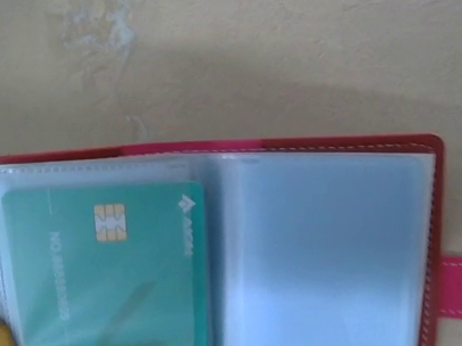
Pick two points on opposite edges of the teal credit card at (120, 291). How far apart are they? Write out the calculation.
Actual span ≈ 5.5 cm
Edges: (9, 298), (207, 286)
Span in pixels = √((207 - 9)² + (298 - 286)²) = 198 px
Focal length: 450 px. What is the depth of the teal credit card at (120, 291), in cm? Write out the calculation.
Distance from the camera = focal length × actual span / span in pixels = 450 × 5.5 / 198 = 12.5 cm
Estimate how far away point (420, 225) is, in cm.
11.8
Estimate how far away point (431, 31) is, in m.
0.15
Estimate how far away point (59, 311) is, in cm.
12.7
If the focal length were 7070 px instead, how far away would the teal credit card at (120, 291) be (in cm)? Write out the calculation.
Distance from the camera = focal length × actual span / span in pixels = 7070 × 5.5 / 198 = 196.4 cm
